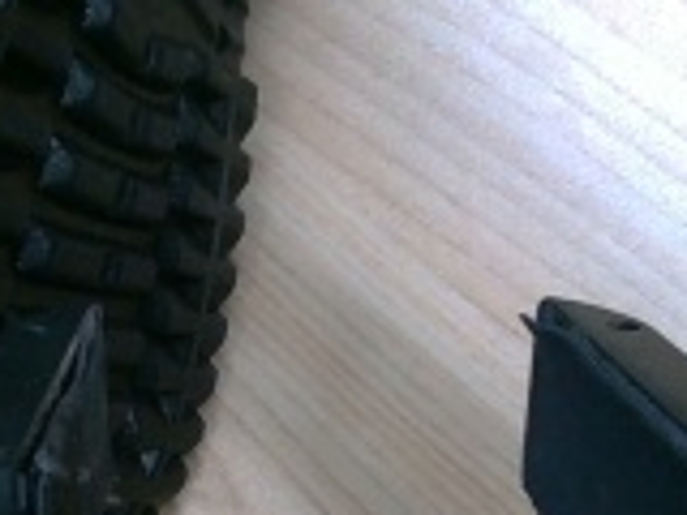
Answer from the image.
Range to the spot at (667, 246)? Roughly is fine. 17 cm
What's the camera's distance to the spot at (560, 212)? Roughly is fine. 17 cm
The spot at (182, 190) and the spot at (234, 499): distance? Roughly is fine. 6 cm
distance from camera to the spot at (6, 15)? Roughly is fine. 9 cm
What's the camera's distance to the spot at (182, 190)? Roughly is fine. 14 cm
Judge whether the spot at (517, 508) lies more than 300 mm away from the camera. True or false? false
